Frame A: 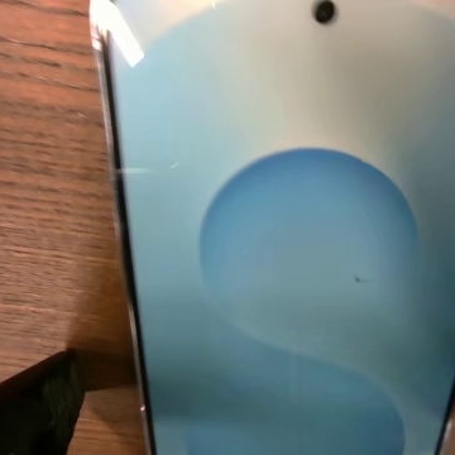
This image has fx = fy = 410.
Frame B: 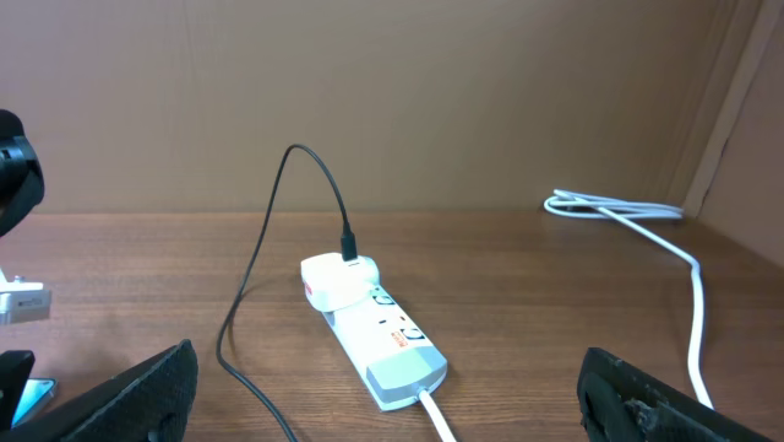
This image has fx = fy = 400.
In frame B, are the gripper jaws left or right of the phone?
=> Right
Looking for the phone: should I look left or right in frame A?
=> Right
